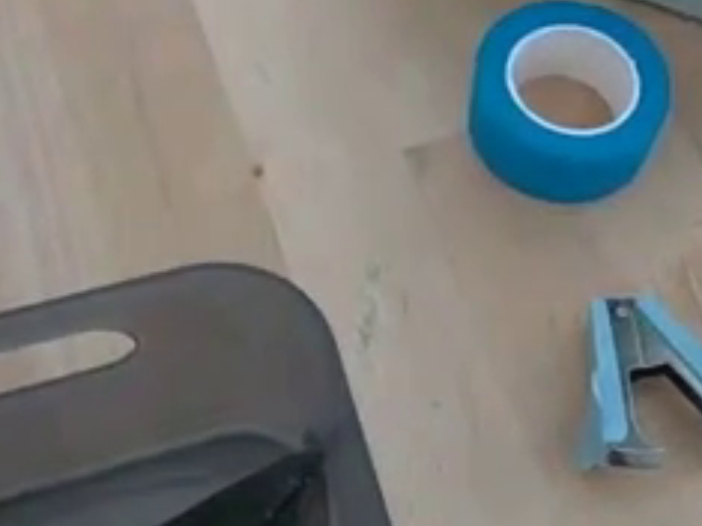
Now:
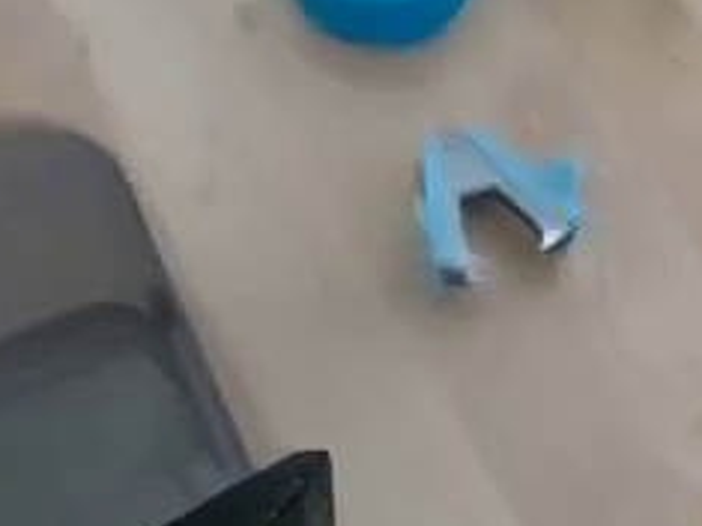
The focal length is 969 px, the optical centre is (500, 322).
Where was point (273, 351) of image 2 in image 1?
[415, 508]
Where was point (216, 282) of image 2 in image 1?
[365, 426]
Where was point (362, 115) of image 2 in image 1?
[529, 269]
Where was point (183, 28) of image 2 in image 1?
[359, 159]
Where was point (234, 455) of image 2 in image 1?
out of view
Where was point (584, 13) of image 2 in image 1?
out of view
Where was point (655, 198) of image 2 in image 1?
out of view
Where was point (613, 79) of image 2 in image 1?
out of view
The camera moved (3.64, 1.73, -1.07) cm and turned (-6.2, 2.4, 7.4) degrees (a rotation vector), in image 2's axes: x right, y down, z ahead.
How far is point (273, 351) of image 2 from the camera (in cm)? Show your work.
In image 1: (415, 508)
Lens distortion: small
Without the rotation = (415, 508) rotated by (6.2, -2.4, -7.4) degrees = (393, 414)
Parallax in x = 393 − 273 = 120 px
Pixels from centre = 393 − 500 = -107 px
Depth = (focal length × move right − pixels from centre × move ahead) ÷ parallax = (969 × 3.64 − (-107) × (-1.07)) ÷ 120 = (3527.16 − 114.49) ÷ 120 = 3412.67 ÷ 120 = 28.4 cm
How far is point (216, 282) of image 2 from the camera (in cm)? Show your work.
In image 1: (365, 426)
Lens distortion: small
Without the rotation = (365, 426) rotated by (6.2, -2.4, -7.4) degrees = (332, 340)
Parallax in x = 332 − 216 = 116 px
Pixels from centre = 332 − 500 = -168 px
Depth = (focal length × move right − pixels from centre × move ahead) ÷ parallax = (969 × 3.64 − (-168) × (-1.07)) ÷ 116 = (3527.16 − 179.76) ÷ 116 = 3347.4 ÷ 116 = 28.9 cm
